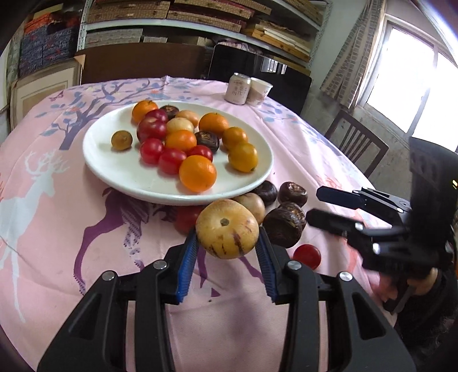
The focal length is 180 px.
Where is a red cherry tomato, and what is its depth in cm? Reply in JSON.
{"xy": [172, 158], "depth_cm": 17.2}
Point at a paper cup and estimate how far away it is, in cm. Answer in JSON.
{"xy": [260, 88], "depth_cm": 45.7}
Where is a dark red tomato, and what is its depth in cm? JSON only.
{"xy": [307, 255], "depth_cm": 15.0}
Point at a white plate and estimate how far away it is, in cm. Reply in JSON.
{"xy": [123, 171], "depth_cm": 17.1}
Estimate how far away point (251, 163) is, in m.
0.208
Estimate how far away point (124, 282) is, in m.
0.065
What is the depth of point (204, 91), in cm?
48.8
